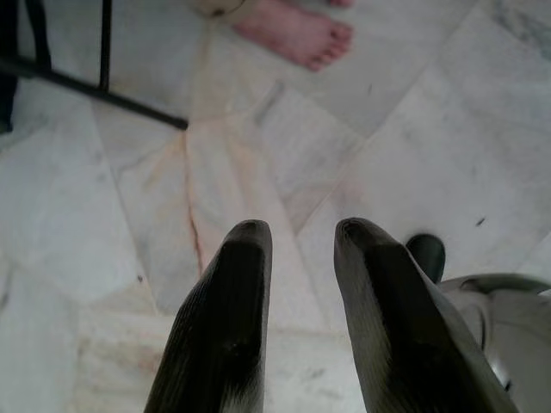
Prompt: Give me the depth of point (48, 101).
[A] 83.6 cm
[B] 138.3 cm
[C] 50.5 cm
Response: A

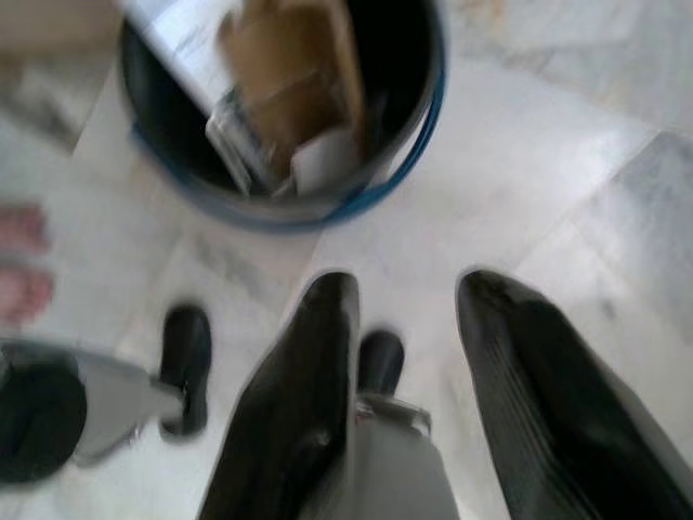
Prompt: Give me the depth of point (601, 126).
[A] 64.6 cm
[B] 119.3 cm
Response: A

